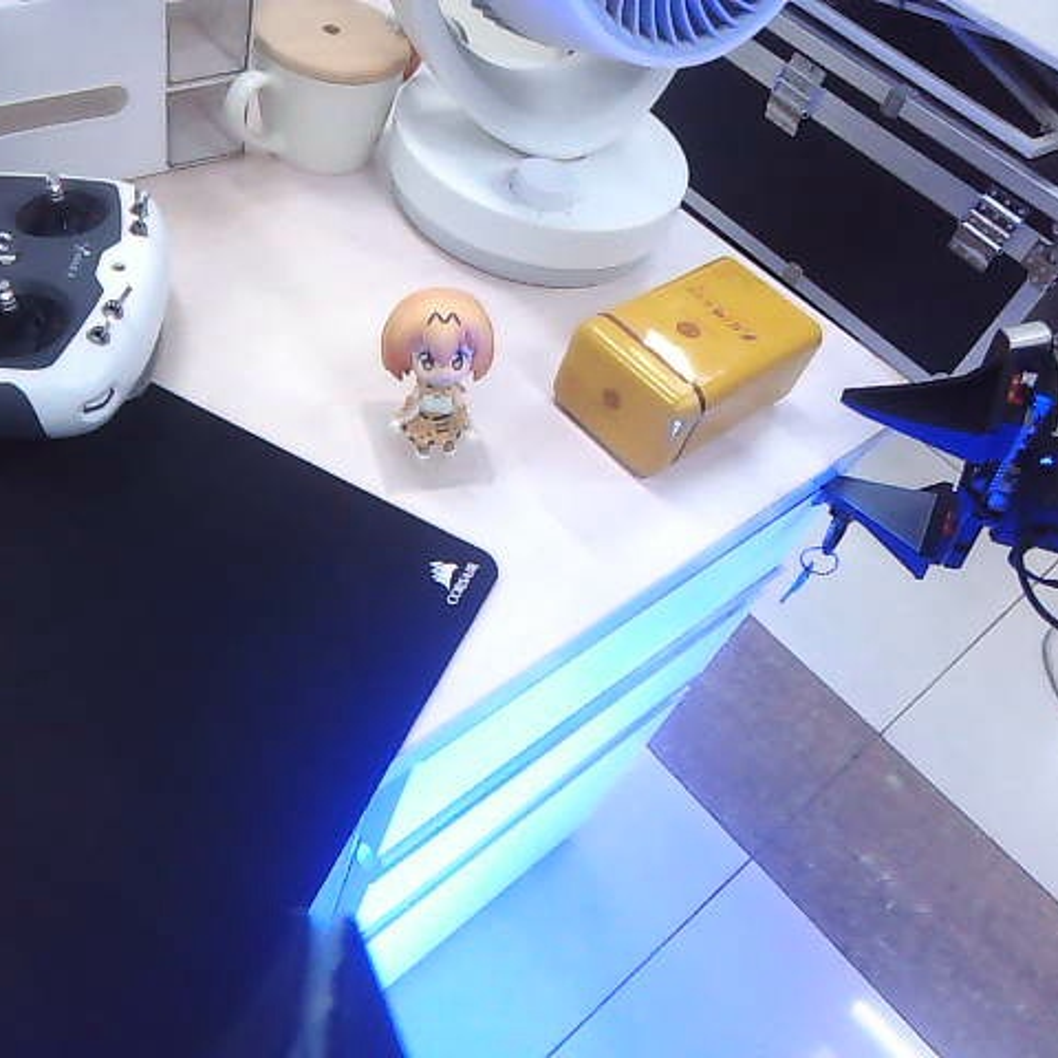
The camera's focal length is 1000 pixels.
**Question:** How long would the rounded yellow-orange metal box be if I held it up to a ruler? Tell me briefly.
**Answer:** Estimated 14.6 centimetres.

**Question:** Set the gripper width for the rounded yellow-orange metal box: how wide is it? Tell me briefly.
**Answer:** About 9.1 centimetres.

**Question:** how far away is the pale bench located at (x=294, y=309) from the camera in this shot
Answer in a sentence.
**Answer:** It's about 60.2 centimetres away.

